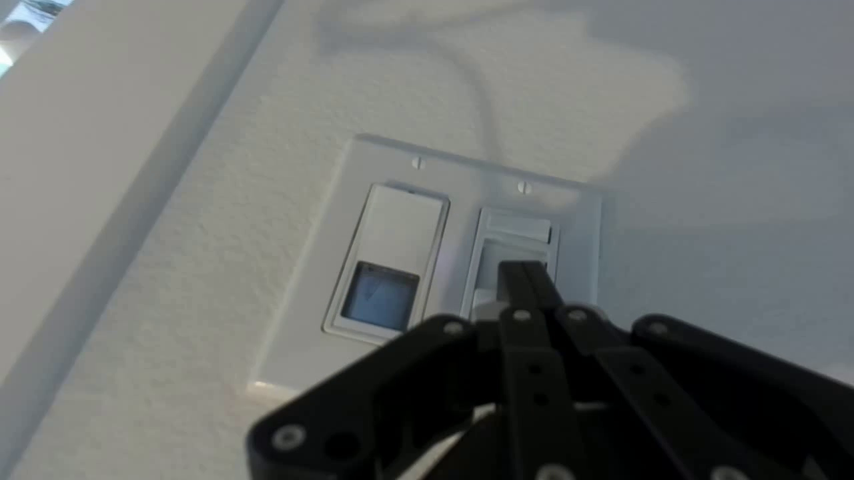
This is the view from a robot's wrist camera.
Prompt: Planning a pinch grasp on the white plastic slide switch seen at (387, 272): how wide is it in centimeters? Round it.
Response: 3

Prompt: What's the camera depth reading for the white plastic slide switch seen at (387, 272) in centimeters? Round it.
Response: 18

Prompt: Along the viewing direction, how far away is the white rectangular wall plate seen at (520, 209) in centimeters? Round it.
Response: 21

